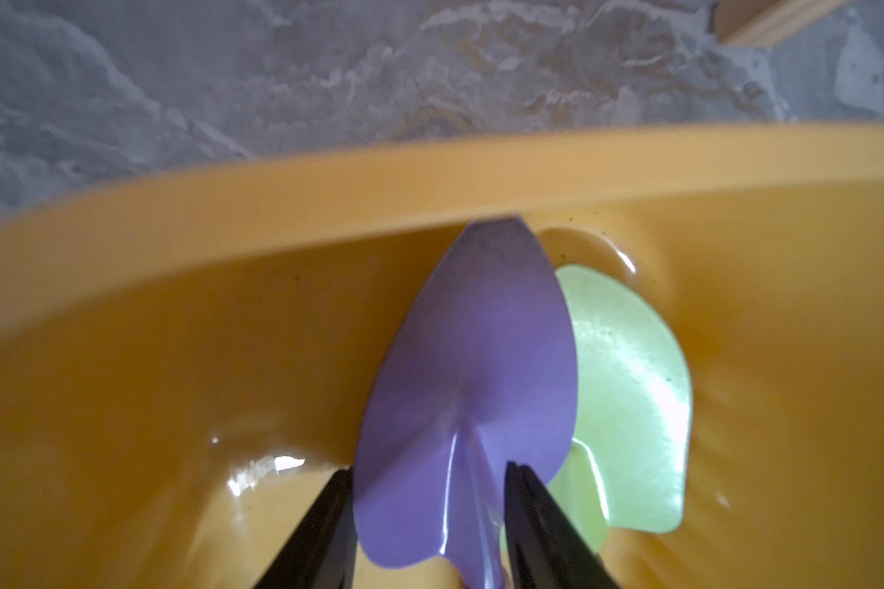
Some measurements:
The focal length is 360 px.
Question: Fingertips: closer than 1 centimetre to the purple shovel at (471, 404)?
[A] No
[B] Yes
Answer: A

